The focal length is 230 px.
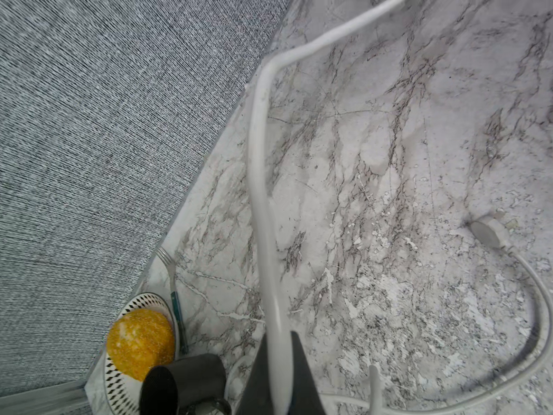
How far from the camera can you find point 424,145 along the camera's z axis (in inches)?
13.27

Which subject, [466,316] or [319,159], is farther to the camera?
[319,159]

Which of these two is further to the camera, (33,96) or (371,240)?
(33,96)

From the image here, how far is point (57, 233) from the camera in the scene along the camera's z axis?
0.43 metres

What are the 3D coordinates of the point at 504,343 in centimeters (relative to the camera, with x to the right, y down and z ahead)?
(23.8, 13.3, 24.1)

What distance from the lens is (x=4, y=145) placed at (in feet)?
1.15

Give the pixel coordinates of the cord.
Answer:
[258, 172]

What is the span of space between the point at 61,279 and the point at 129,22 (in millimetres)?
477

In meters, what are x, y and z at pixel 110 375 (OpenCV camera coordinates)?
(-0.328, 0.310, 0.450)

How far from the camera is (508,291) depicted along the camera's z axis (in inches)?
9.90

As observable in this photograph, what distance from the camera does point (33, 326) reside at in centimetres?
46.0

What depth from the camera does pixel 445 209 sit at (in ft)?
0.99

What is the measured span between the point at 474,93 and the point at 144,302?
0.65 metres

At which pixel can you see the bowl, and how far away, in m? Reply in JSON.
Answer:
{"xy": [147, 297], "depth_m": 0.464}

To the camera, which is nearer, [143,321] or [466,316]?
[466,316]

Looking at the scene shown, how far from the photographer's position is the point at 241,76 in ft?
1.89

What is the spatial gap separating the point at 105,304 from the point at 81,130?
1.230 feet

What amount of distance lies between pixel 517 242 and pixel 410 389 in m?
0.20

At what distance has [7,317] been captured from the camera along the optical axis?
1.401ft
